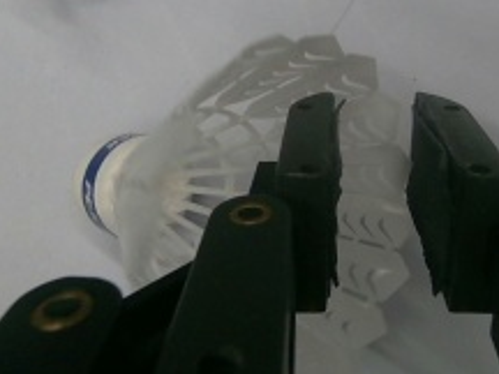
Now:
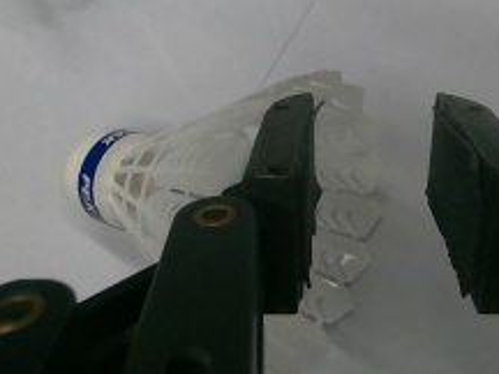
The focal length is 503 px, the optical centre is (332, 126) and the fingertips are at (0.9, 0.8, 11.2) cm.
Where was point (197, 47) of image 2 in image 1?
[223, 47]
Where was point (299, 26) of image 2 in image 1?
[334, 26]
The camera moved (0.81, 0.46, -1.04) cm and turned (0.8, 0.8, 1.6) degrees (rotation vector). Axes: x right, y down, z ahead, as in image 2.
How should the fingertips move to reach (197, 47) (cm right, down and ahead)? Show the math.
In image 1: (223, 47)
Lens distortion: small
Without the rotation = (223, 47) rotated by (-0.8, -0.8, -1.6) degrees = (214, 57)
Disparity in x = 214 − 197 = 17 px
Pixels from centre = 214 − 332 = -118 px
Depth = (focal length × move right − pixels from centre × move ahead) / disparity = (503 × 0.81 − (-118) × (-1.04)) / 17 = (407.43 − 122.72) / 17 = 284.71 / 17 = 16.7 cm
Right of the camera = (x − centre x) × depth / focal length = (197 − 332) × 16.7 / 503 = -4.5 cm
Down from the camera = (y − centre y) × depth / focal length = (47 − 126) × 16.7 / 503 = -2.6 cm
Offset = (right, down, depth) − fingertips = (-4.5, -2.6, 16.7) − (0.9, 0.8, 11.2) = (-5.4, -3.4, 5.5) cm
Would the fingertips close on that exact spot? no
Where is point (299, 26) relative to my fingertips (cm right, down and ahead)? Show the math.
In image 1: (334, 26)
Lens distortion: small
Without the rotation = (334, 26) rotated by (-0.8, -0.8, -1.6) degrees = (324, 33)
Disparity in x = 324 − 299 = 25 px
Pixels from centre = 324 − 332 = -8 px
Depth = (focal length × move right − pixels from centre × move ahead) / disparity = (503 × 0.81 − (-8) × (-1.04)) / 25 = (407.43 − 8.32) / 25 = 399.11 / 25 = 16.0 cm
Right of the camera = (x − centre x) × depth / focal length = (299 − 332) × 16.0 / 503 = -1.0 cm
Down from the camera = (y − centre y) × depth / focal length = (26 − 126) × 16.0 / 503 = -3.2 cm
Offset = (right, down, depth) − fingertips = (-1.0, -3.2, 16.0) − (0.9, 0.8, 11.2) = (-1.9, -4.0, 4.8) cm
Would the fingertips close on that exact spot? no
